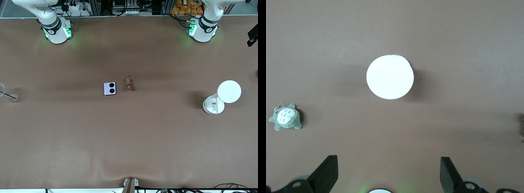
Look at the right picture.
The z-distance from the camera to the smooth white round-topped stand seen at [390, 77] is 42.3 centimeters.
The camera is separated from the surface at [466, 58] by 62.6 centimeters.
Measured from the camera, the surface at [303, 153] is 71.2 centimeters away.
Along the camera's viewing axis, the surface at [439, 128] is 66.5 centimeters out.
